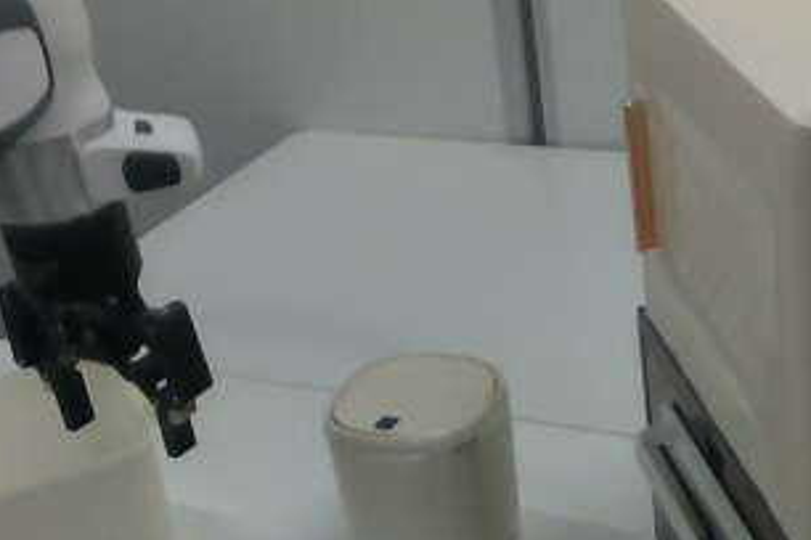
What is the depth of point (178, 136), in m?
0.934
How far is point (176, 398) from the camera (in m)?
0.975
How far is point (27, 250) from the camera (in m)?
0.939
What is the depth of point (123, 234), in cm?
95.7
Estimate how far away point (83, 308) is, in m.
0.983
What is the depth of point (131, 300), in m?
0.971
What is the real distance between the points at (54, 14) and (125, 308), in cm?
17.7
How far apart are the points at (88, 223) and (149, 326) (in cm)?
6.9
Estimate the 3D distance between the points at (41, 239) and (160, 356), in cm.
9.5
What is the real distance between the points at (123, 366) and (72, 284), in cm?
6.1
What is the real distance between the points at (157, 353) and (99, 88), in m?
0.156
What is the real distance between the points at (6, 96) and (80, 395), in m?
0.273
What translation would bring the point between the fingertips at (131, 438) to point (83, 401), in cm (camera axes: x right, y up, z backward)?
-3.5, 2.5, -1.8
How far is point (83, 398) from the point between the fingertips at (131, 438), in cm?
4.8
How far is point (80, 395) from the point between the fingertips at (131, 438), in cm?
4.9
